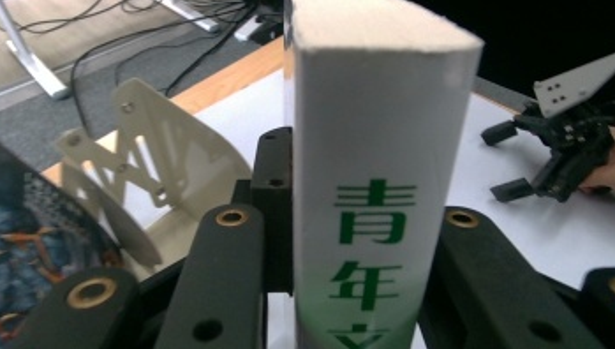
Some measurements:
<question>Is the spot at column 254, row 230 nearer to the camera than the spot at column 81, row 122, or the other way round?
A) the spot at column 254, row 230 B) the spot at column 81, row 122</question>
<answer>A) the spot at column 254, row 230</answer>
<question>Is the spot at column 432, row 126 nearer to the camera than the spot at column 224, row 94, or the other way round?
A) the spot at column 224, row 94 B) the spot at column 432, row 126</question>
<answer>B) the spot at column 432, row 126</answer>
<question>Is the spot at column 166, row 282 nearer to the camera than the spot at column 265, row 127, or the other way round?
A) the spot at column 265, row 127 B) the spot at column 166, row 282</question>
<answer>B) the spot at column 166, row 282</answer>
<question>What's the camera depth reading for the spot at column 138, row 319?
A) 6.2 cm B) 2.8 cm</question>
<answer>A) 6.2 cm</answer>
<question>Please compute the straight-line distance between the spot at column 224, row 94 and the spot at column 81, row 122.
A) 61.7 cm B) 111.0 cm</question>
<answer>B) 111.0 cm</answer>
<question>Determine the distance from the spot at column 265, row 127 to the spot at column 432, row 126.
A) 99.6 cm B) 22.0 cm C) 10.3 cm D) 46.8 cm</question>
<answer>D) 46.8 cm</answer>
<question>If I drew a straight line from the spot at column 138, row 319 to the spot at column 166, row 282, how long would it be?</question>
<answer>1.1 cm</answer>
